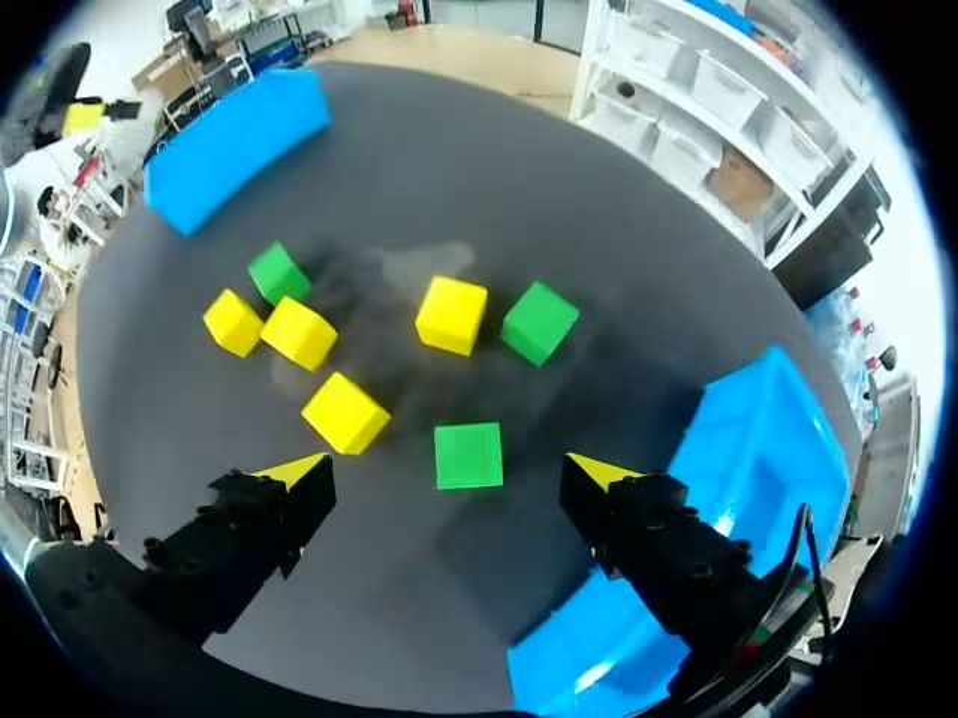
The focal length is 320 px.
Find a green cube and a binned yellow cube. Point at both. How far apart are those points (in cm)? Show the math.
Green cube: at (541, 320), depth ≈ 15.6 cm
Binned yellow cube: at (297, 332), depth ≈ 16.0 cm
Offset across the image ≈ 13.1 cm
Depth offset = 16.0 - 15.6 = 0.4 cm
Straight-line distance = sqrt(offset across the image^2 + depth offset^2) = sqrt(13.1^2 + 0.4^2) = 13.1 cm
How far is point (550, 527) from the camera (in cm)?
14.6
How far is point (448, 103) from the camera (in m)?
0.272
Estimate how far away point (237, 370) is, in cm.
18.6
